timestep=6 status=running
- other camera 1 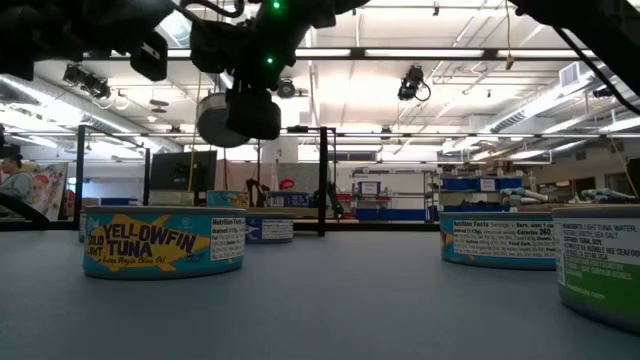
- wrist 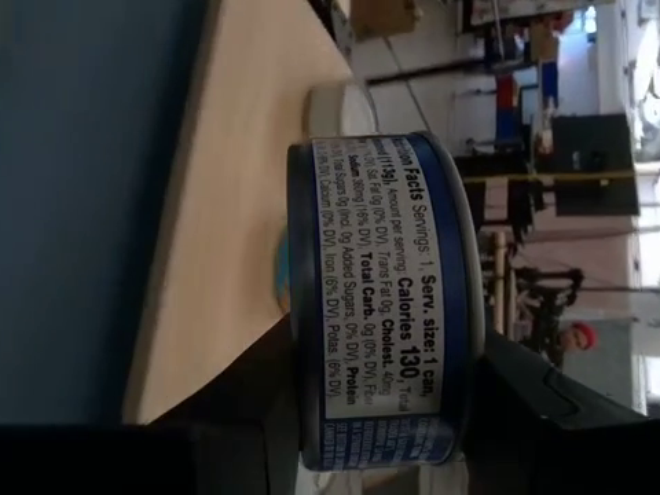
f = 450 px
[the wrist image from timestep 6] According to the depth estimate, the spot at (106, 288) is 242 millimetres from the camera.
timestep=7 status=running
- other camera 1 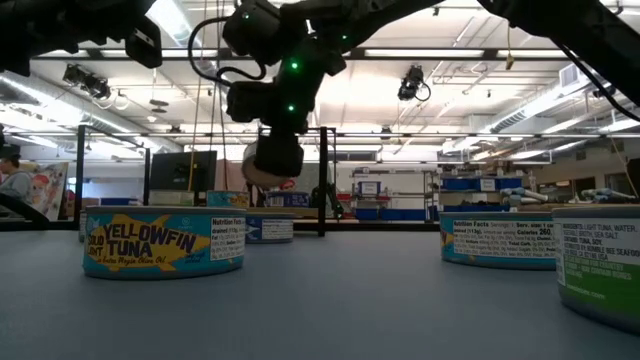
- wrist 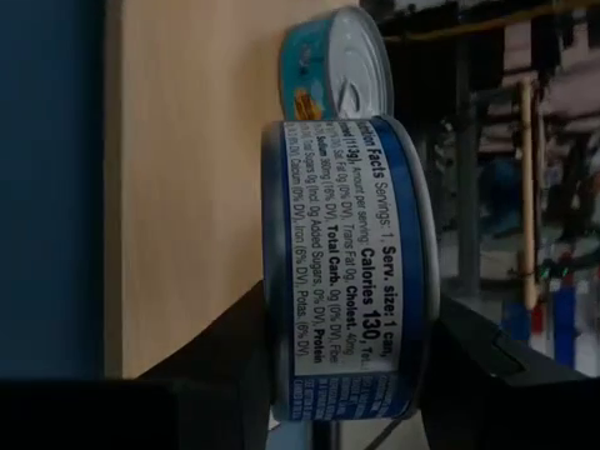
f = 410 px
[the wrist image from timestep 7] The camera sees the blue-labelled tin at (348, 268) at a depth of 80 millimetres.
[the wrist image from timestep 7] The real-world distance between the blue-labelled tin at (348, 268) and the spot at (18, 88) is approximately 157 millimetres.
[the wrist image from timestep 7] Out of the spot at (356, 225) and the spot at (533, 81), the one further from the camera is the spot at (533, 81).
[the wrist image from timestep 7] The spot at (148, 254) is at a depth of 156 millimetres.
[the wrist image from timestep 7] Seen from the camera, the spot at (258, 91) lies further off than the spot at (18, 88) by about 55 millimetres.
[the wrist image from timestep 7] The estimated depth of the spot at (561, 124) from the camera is 2473 millimetres.
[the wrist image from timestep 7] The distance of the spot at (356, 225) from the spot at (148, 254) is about 103 millimetres.
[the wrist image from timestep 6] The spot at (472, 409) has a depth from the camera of 78 millimetres.
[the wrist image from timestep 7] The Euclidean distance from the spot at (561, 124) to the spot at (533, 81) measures 322 millimetres.
